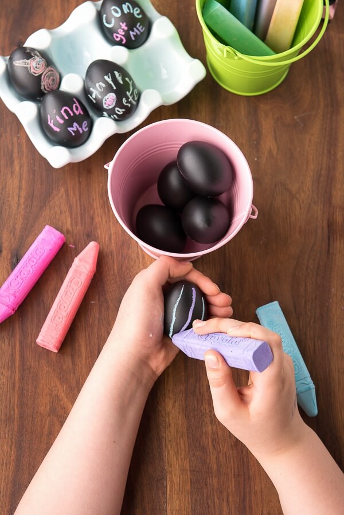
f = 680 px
The distance between the lens and the pastel chalk stick near (291, 349) is 23.4 inches.
Of the black egg near (110, 89) and the purple chalk stick near (226, 348), the one farther from the camera is the black egg.
The camera is separated from the pink chalk stick near (69, 298) by 23.7 inches.
The estimate for the length of the pastel chalk stick near (291, 349) is 4.1 inches.
At full length, the pink chalk stick near (69, 298) measures close to 4.1 inches.
Edge to edge, the pink metal bucket near (148, 168) spans 4.7 inches.
